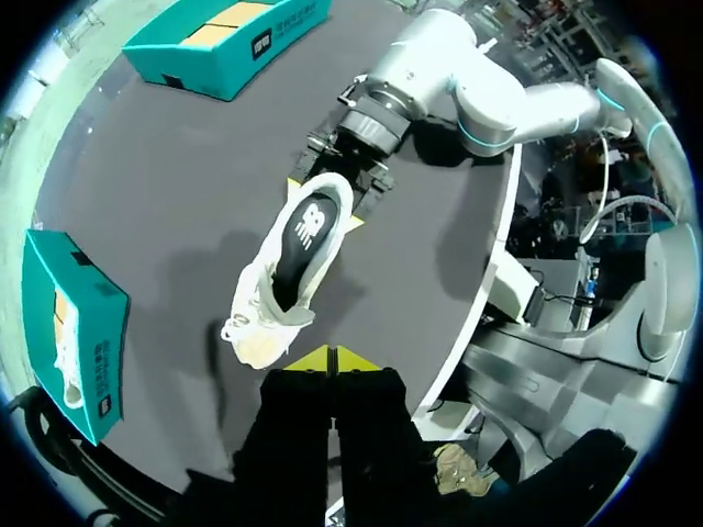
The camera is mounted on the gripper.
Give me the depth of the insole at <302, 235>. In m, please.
0.312 meters.

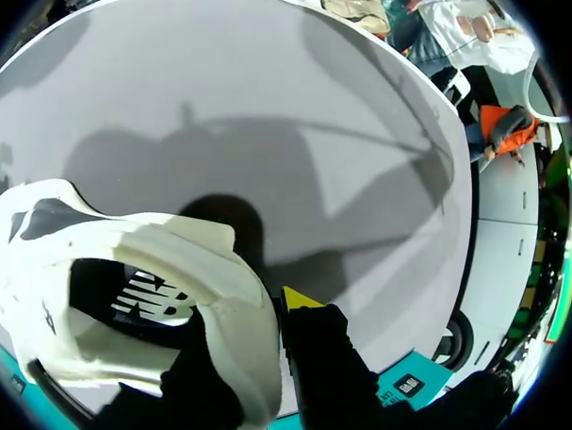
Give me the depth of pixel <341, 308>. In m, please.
0.204 meters.

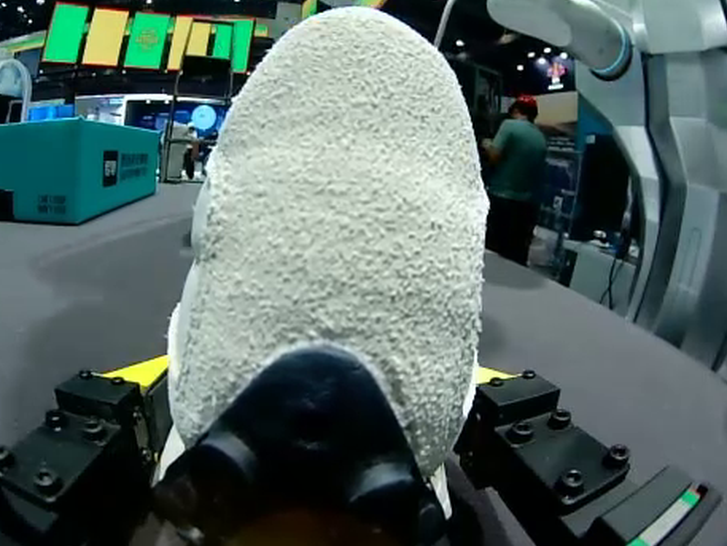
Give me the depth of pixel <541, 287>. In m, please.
0.371 meters.

